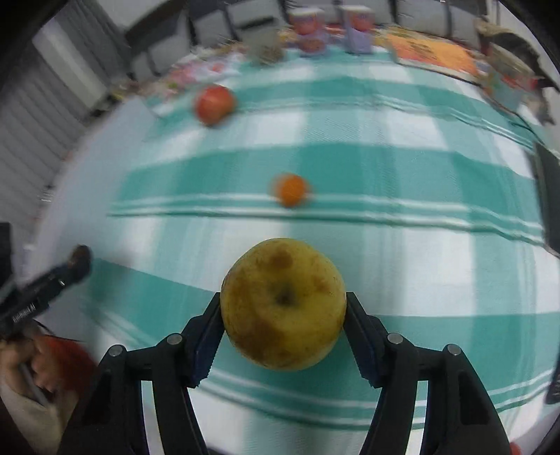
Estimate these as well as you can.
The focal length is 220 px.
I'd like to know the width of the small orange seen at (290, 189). 3.3 centimeters
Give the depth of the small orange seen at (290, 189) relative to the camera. 18.6 centimeters
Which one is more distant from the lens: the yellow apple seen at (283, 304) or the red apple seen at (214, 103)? the red apple
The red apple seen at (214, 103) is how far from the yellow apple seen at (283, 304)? 29.4 centimeters
